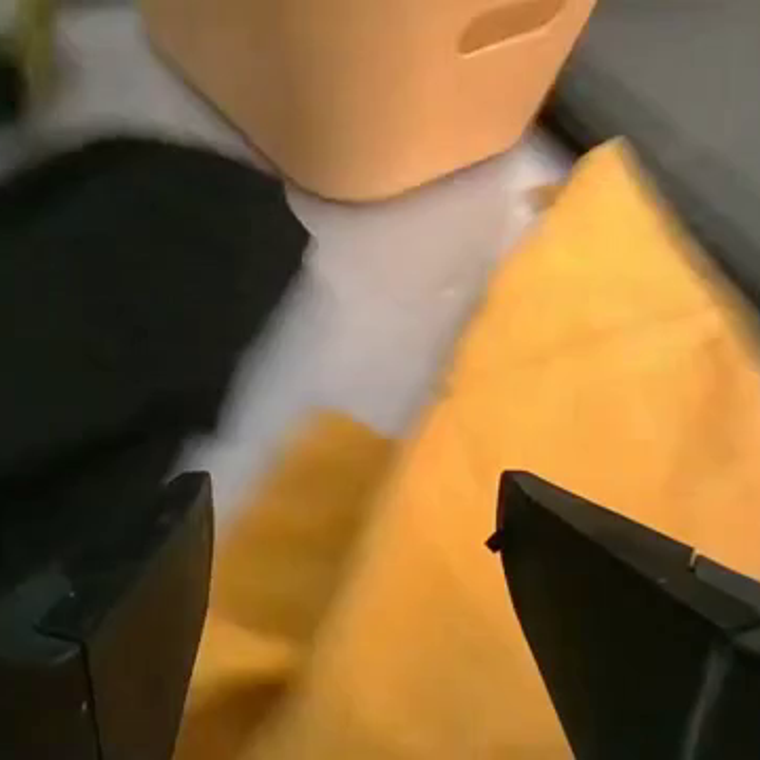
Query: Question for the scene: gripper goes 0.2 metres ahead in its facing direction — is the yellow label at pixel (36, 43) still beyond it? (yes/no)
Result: yes
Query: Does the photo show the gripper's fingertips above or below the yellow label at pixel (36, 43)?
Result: below
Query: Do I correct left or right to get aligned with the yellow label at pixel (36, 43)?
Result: left
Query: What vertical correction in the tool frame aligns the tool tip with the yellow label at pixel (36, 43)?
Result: up 0.099 metres
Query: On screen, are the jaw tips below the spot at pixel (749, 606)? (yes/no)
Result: no
